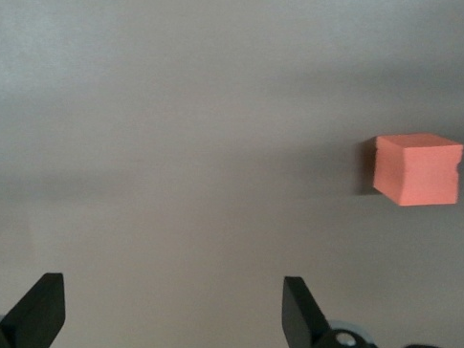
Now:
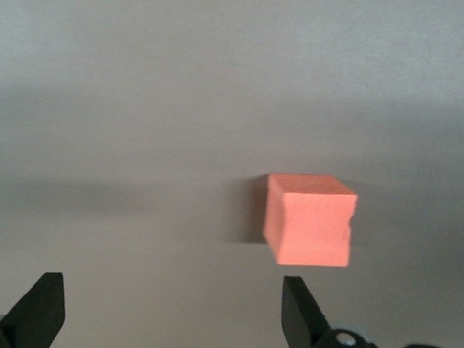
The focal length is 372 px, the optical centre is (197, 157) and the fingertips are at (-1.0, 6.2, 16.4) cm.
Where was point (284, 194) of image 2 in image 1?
[402, 149]
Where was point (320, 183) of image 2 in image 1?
[425, 139]
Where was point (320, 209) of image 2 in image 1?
[431, 159]
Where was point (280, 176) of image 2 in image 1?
[388, 137]
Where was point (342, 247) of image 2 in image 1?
[451, 188]
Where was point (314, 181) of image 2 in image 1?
[419, 138]
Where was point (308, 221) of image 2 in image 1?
[421, 170]
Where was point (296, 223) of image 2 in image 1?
[411, 172]
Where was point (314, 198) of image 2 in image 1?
[424, 151]
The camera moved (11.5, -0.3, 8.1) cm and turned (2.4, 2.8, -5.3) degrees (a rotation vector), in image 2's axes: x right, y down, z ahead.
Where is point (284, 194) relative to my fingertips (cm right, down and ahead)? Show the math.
In image 1: (402, 149)
Lens distortion: small
Without the rotation = (402, 149) rotated by (-2.4, -2.8, 5.3) degrees = (378, 182)
Shift in x = 378 - 284 = 94 px
Pixels from centre = 378 - 197 = 181 px
Depth = (focal length * move right - pixels from centre * move ahead) / shift = (372 * 11.5 - 181 * 8.1) / 94 = (4278 - 1466.1) / 94 = 2811.9 / 94 = 29.9 cm
Right of the camera = (x - centre x) * depth / focal length = (284 - 197) * 29.9 / 372 = 7.0 cm
Down from the camera = (y - centre y) * depth / focal length = (194 - 157) * 29.9 / 372 = 3.0 cm
Offset = (right, down, depth) - fingertips = (7.0, 3.0, 29.9) - (-1.0, 6.2, 16.4) = (8.0, -3.2, 13.5) cm
Between the fingers? no
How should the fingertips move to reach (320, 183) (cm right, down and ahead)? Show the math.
In image 1: (425, 139)
Lens distortion: small
Without the rotation = (425, 139) rotated by (-2.4, -2.8, 5.3) degrees = (401, 175)
Shift in x = 401 - 320 = 81 px
Pixels from centre = 401 - 197 = 204 px
Depth = (focal length * move right - pixels from centre * move ahead) / shift = (372 * 11.5 - 204 * 8.1) / 81 = (4278 - 1652.4) / 81 = 2625.6 / 81 = 32.4 cm
Right of the camera = (x - centre x) * depth / focal length = (320 - 197) * 32.4 / 372 = 10.7 cm
Down from the camera = (y - centre y) * depth / focal length = (183 - 157) * 32.4 / 372 = 2.3 cm
Offset = (right, down, depth) - fingertips = (10.7, 2.3, 32.4) - (-1.0, 6.2, 16.4) = (11.7, -3.9, 16.0) cm
Between the fingers? no
